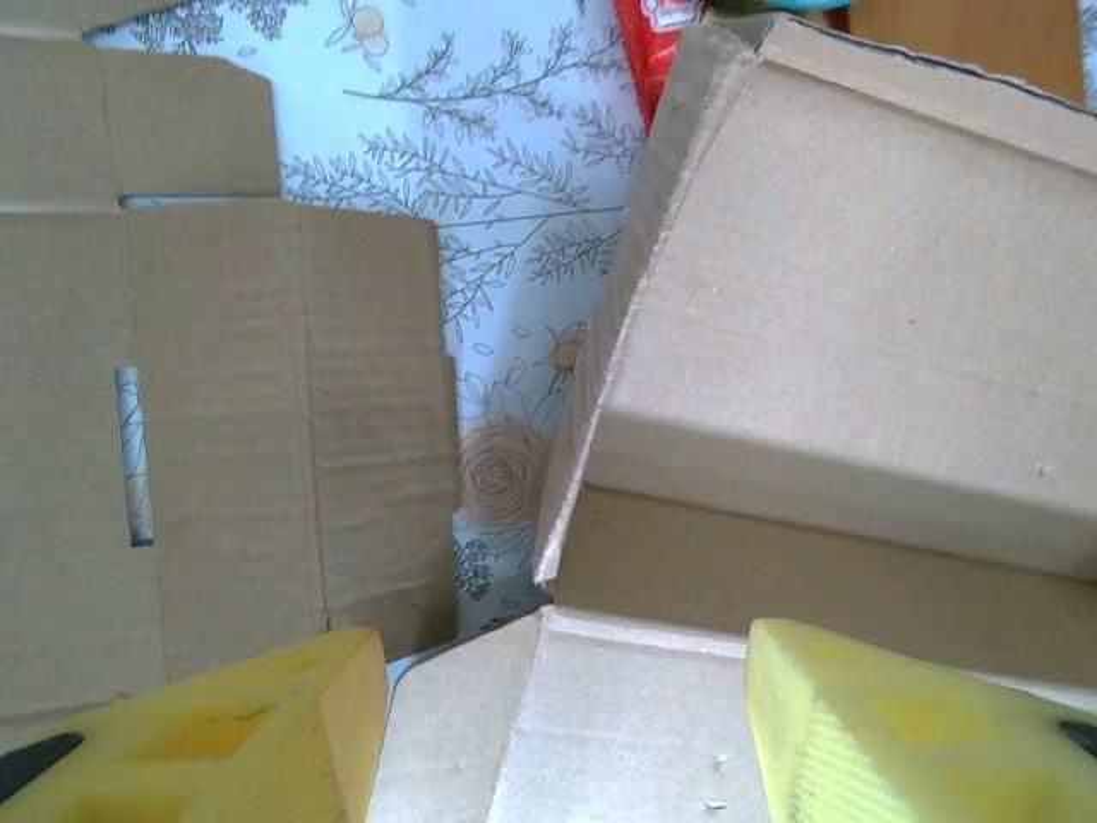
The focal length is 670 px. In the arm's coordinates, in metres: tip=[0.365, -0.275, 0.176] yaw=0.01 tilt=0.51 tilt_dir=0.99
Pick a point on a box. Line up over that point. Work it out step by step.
Box: at (276, 321)
Where the gripper would land: (437, 498)
Error right in the image ≈ -0.050 m
Error up in the image ≈ 0.061 m
Image right, in the arm's axes = (cos(yaw), sin(yaw)) = (cos(0.01), sin(0.01)) = (1.000, 0.010)
Image up, in the arm's axes = (-sin(yaw), cos(yaw)) = (-0.010, 1.000)
Move = error right · image right + error up · image up = -0.050 · (1.000, 0.010) + 0.061 · (-0.010, 1.000) = (-0.051, 0.060) m
Goal = tip + move = (0.365, -0.275) + (-0.051, 0.060) = (0.314, -0.215) m
Length of the move = √((-0.051)² + 0.060²) = 0.079 m
Already lined up (within 0.02 m)? 0.079 ≥ 0.02, so no
